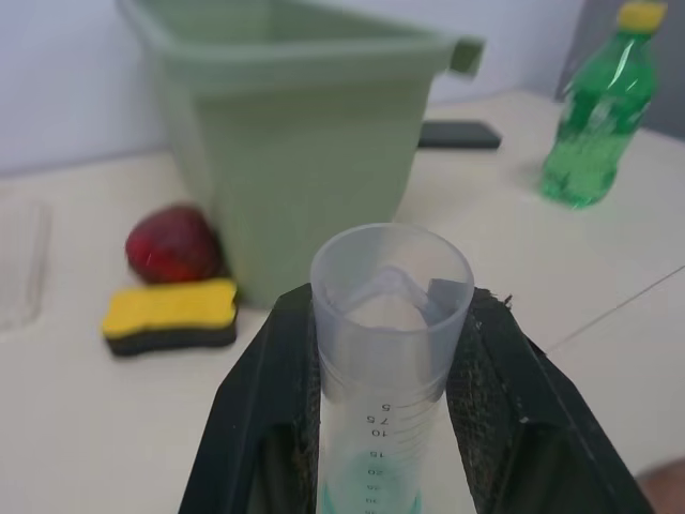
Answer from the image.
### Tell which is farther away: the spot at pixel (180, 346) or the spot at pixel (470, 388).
spot at pixel (180, 346)

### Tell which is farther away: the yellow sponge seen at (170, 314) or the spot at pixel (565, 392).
yellow sponge seen at (170, 314)

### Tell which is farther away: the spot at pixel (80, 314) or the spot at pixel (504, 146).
spot at pixel (504, 146)

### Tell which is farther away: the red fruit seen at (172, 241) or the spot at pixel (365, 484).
red fruit seen at (172, 241)

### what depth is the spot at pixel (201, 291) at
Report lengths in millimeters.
245

